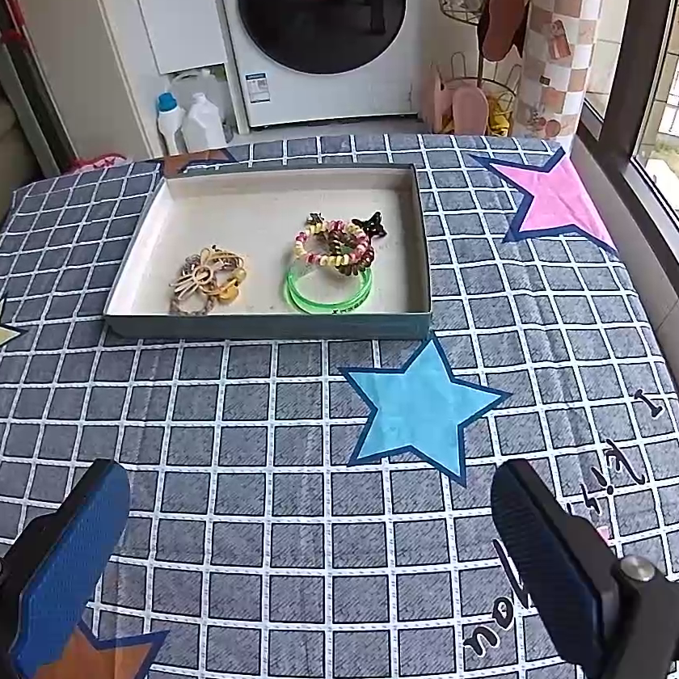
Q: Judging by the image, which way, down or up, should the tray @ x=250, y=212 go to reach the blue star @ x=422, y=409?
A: Down.
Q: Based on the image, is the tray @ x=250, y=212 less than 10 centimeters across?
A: Nope.
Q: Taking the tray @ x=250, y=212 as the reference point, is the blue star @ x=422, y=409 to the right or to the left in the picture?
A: Right.
